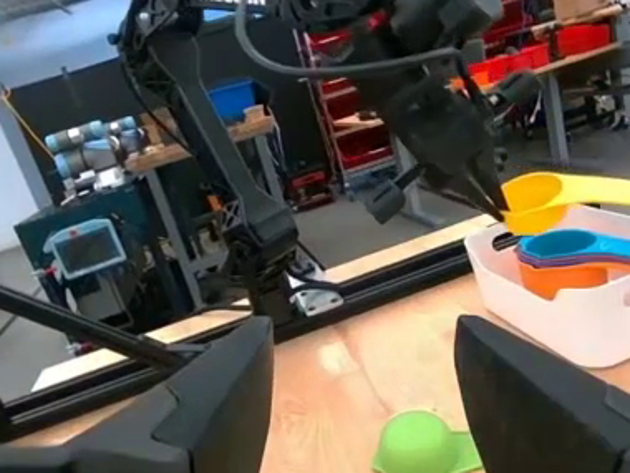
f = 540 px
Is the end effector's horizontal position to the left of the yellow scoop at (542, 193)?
Yes
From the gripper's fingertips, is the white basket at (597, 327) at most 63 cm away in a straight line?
Yes
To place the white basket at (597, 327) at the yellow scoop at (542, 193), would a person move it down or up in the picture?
up
